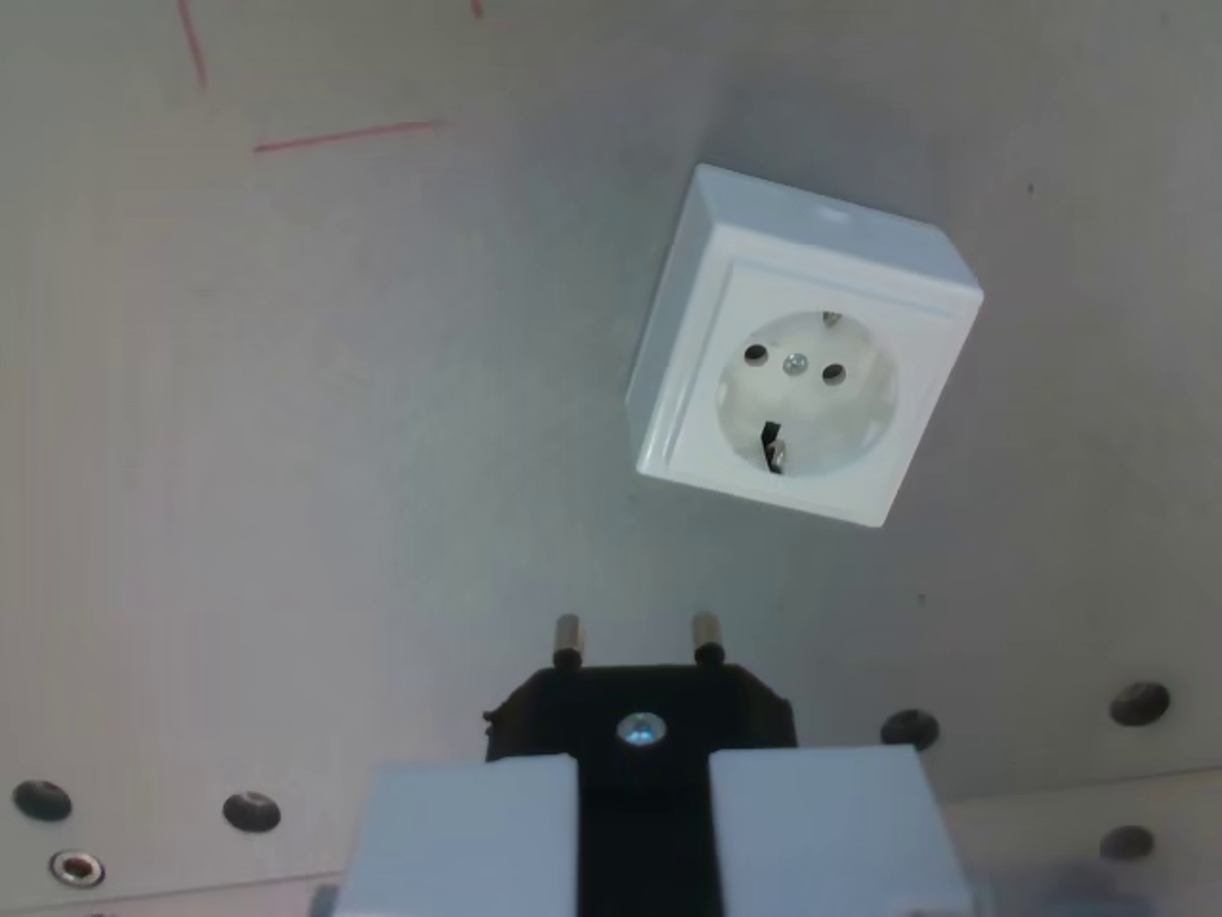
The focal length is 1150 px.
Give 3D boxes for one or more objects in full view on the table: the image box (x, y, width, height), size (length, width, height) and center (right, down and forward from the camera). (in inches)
white power socket: [626, 166, 357, 359]; [2.5, 2.5, 2.2]; [1.6, -1.2, 10.9] in

